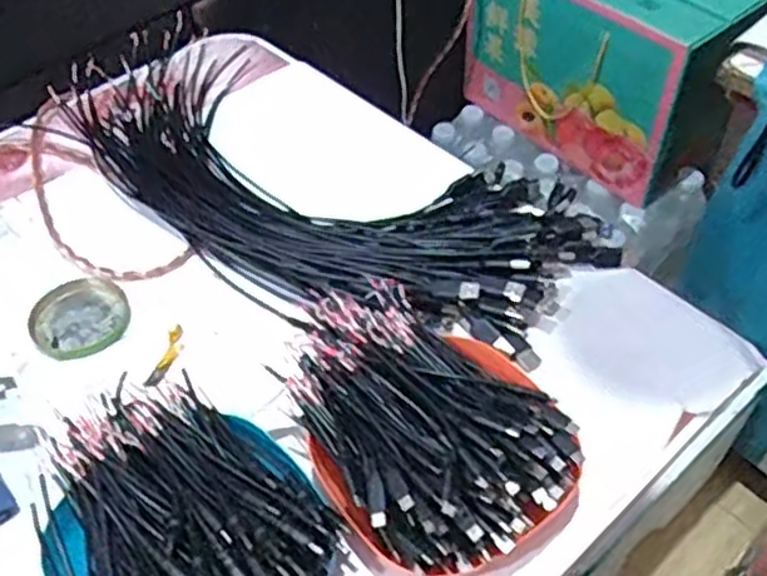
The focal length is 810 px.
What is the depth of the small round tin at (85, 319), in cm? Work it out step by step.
Edges: (28, 319), (130, 319)
Actual size ≈ 7.2 cm
Apparent size = 130 − 28 = 102 px
Depth = focal length × actual size / apparent size = 810 × 7.2 / 102 = 57.2 cm
